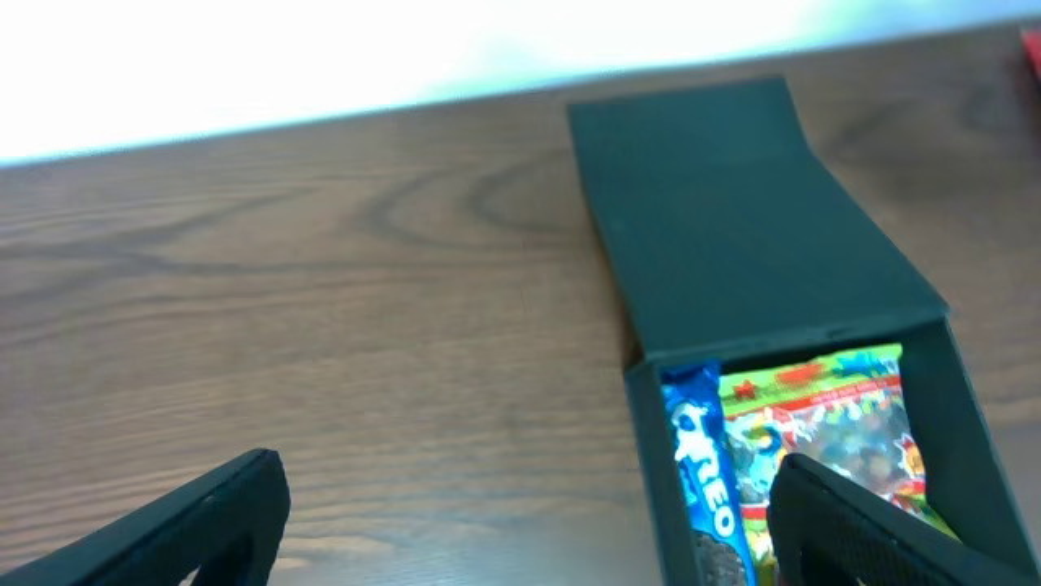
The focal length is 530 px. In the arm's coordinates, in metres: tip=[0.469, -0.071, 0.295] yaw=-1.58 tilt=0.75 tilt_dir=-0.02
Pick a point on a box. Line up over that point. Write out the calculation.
Box: pixel (768, 282)
Spot straight below the gripper: (514, 460)
Error right in the image ≈ 0.170 m
Error up in the image ≈ 0.118 m
Image right, in the arm's axes = (cos(yaw), sin(yaw)) = (cos(-1.58), sin(-1.58)) = (-0.009, -1.000)
Image up, in the arm's axes = (-sin(yaw), cos(yaw)) = (1.000, -0.009)
Move = error right × image right + error up × image up = 0.170 × (-0.009, -1.000) + 0.118 × (1.000, -0.009) = (0.116, -0.171) m
Goal = tip + move = (0.469, -0.071) + (0.116, -0.171) = (0.585, -0.242) m
Distance to move = √(0.116² + (-0.171)²) = 0.207 m
Lined up before the move (within 0.02 m)? 0.207 ≥ 0.02, so no
